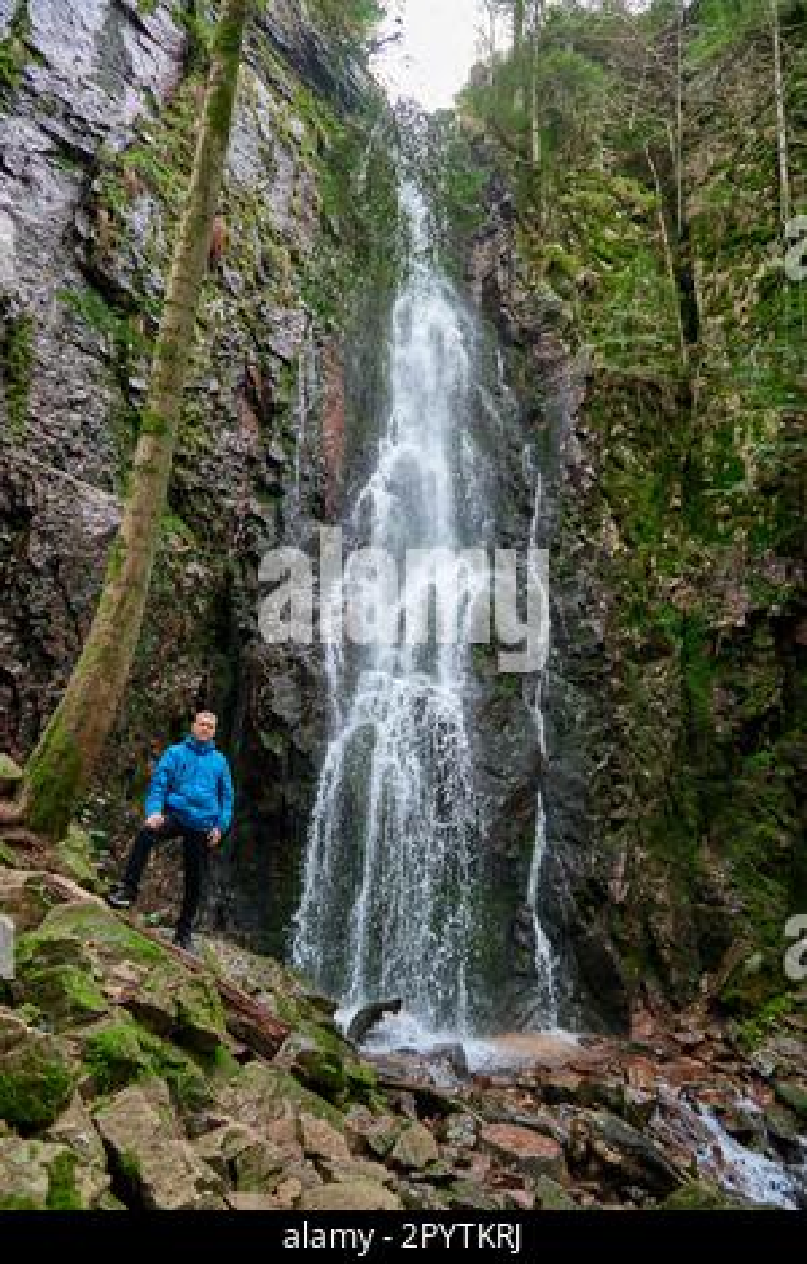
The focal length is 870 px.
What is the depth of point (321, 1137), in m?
3.983
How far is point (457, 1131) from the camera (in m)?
5.523
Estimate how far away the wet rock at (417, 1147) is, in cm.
450.6
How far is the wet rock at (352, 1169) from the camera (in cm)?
379.8
